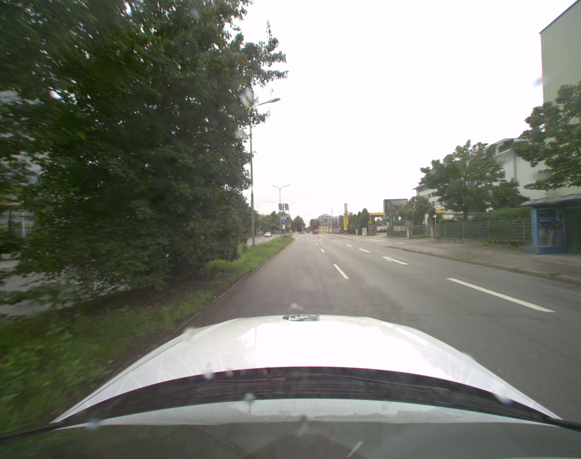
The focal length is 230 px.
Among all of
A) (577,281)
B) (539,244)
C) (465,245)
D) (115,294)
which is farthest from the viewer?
(465,245)

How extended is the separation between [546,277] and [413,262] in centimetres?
446

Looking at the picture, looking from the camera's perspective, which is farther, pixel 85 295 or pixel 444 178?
pixel 444 178

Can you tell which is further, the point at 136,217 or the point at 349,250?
the point at 349,250

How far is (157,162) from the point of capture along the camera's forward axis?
4.52 m

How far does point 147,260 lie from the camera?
4.21 meters

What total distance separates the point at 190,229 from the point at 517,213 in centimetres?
1820

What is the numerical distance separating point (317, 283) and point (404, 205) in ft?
114

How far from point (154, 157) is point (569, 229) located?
16942mm

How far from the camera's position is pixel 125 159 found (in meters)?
3.84

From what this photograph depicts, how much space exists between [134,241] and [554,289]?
31.4 feet

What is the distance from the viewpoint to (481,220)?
53.2 ft

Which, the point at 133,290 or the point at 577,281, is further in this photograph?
the point at 577,281

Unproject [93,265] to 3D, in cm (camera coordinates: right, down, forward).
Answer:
(-314, 57, 375)

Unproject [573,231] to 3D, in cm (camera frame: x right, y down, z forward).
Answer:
(1338, 10, 1026)

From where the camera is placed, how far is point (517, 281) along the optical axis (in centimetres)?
653

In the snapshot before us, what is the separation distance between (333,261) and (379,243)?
16.6 m

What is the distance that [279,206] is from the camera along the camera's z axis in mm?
40066

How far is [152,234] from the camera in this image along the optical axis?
187 inches

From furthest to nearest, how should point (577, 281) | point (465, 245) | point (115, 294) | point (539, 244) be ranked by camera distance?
point (465, 245)
point (539, 244)
point (577, 281)
point (115, 294)

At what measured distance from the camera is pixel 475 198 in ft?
56.8

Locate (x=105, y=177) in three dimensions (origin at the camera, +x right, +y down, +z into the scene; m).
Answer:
(-3.41, -0.95, 4.32)

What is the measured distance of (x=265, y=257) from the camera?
11.8 m
